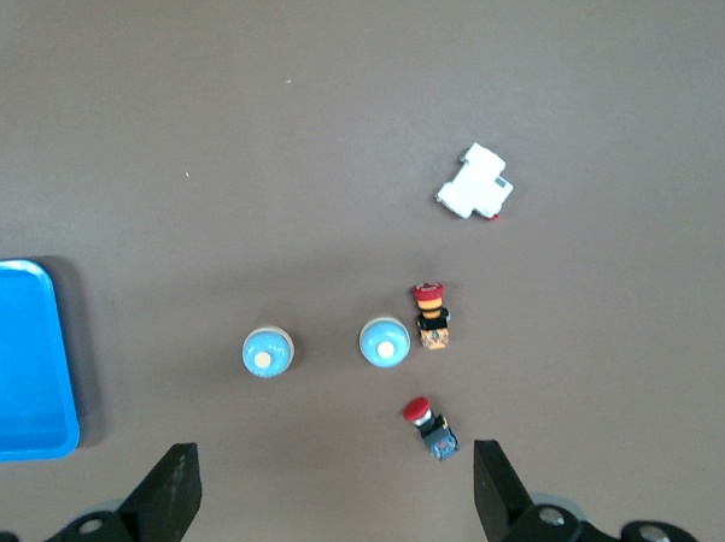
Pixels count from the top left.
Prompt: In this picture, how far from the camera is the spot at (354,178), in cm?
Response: 57.2

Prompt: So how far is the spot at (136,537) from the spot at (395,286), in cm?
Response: 49.2

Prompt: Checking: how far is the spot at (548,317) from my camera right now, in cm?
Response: 58.9

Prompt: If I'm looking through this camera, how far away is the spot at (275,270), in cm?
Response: 59.3

